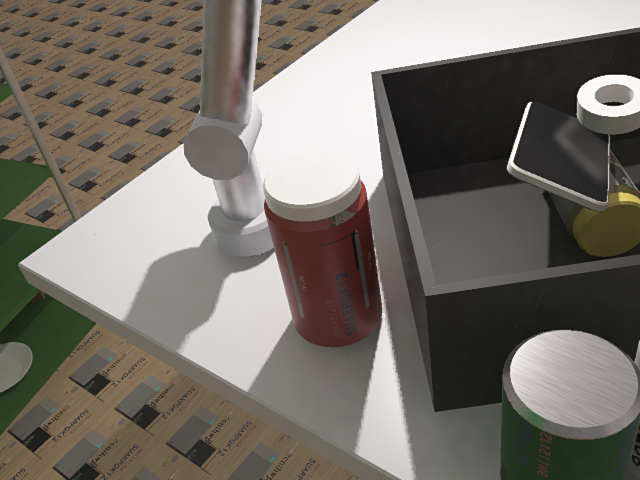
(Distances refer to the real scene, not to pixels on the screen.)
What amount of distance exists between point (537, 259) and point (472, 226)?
7.1 cm

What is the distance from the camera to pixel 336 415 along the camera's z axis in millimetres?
522

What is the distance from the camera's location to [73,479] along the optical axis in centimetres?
129.2

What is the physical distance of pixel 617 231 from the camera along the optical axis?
574 millimetres

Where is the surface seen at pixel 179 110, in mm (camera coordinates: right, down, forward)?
(-459, -423, 2302)

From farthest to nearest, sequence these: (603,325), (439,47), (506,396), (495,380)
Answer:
(439,47)
(495,380)
(603,325)
(506,396)

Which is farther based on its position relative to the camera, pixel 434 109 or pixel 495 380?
pixel 434 109

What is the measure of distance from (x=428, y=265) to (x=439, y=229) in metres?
0.209

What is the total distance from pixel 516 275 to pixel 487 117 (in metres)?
0.297

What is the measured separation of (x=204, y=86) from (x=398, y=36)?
1.577 ft

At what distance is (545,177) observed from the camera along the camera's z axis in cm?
50.8

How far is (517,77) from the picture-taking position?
66.6cm

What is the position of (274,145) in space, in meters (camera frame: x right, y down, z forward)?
(-0.053, -0.109, 0.817)

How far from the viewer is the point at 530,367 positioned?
39.4cm

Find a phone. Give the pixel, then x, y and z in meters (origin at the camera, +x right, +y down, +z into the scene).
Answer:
(562, 157), at (0.188, -0.064, 0.546)

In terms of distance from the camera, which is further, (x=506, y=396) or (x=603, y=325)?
(x=603, y=325)

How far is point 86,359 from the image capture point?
4.977 ft

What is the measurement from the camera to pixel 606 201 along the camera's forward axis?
50.4 centimetres
